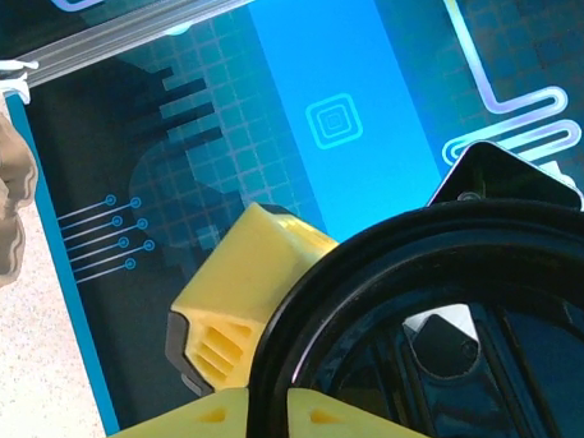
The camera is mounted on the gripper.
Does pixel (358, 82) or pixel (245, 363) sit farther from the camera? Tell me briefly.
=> Pixel (358, 82) is more distant.
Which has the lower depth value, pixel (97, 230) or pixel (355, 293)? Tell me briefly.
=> It looks like pixel (355, 293) is nearer.
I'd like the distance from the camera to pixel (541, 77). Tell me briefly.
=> Approximately 77.3 cm.
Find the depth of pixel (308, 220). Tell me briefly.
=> About 77.5 cm.
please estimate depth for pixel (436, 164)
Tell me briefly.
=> I'd say 76.9 cm.
